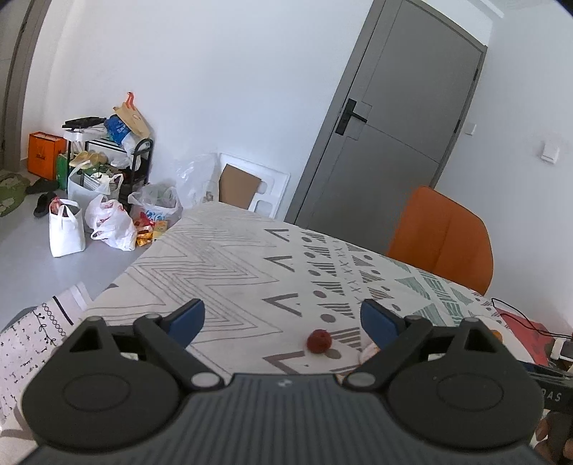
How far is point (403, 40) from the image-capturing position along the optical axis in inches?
46.97

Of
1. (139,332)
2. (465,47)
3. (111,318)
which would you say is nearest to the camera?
(139,332)

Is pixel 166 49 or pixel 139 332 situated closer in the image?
pixel 139 332

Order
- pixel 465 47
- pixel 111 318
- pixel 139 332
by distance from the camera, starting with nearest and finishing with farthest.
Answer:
1. pixel 139 332
2. pixel 111 318
3. pixel 465 47

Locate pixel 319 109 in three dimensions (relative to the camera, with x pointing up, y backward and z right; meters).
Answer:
(0.779, -1.445, 0.208)

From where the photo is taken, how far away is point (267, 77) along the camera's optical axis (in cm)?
136.0

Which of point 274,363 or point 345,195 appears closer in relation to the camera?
point 274,363

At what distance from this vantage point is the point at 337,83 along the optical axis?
4.481 ft

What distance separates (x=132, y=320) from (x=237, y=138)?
151.2 centimetres

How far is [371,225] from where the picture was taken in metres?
1.758

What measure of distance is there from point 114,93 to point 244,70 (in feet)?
3.049

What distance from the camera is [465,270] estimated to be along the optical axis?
30.41 inches

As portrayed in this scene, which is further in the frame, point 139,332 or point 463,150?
point 463,150

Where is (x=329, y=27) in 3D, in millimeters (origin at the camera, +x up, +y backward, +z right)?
(1266, -1193, 263)

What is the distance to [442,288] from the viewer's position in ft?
1.598

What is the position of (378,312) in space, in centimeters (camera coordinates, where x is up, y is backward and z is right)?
(-3.5, -12.0, 4.5)

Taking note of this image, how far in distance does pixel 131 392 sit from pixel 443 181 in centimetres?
189.8

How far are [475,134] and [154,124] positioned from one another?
2.050m

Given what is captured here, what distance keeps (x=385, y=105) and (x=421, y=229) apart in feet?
3.505

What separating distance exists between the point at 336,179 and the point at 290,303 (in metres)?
1.446

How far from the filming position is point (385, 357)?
70 millimetres

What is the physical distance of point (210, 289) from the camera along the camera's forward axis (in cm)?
27.3

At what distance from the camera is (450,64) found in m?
1.227
